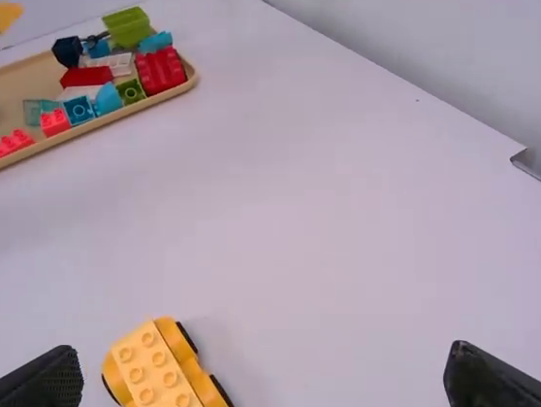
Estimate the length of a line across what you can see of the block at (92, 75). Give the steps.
Physical size ≈ 7.2 cm
Edges: (60, 78), (112, 74)
Apparent size = √((112 − 60)² + (78 − 74)²) = 52 px
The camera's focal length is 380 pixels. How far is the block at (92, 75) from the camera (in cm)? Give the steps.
Distance from the camera = focal length × physical size ÷ apparent size = 380 × 7.2 ÷ 52 = 52.6 cm
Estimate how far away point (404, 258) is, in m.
0.31
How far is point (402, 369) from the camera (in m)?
0.25
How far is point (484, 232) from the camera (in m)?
0.31
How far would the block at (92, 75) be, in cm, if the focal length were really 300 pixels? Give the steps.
Distance from the camera = focal length × physical size ÷ apparent size = 300 × 7.2 ÷ 52 = 41.5 cm
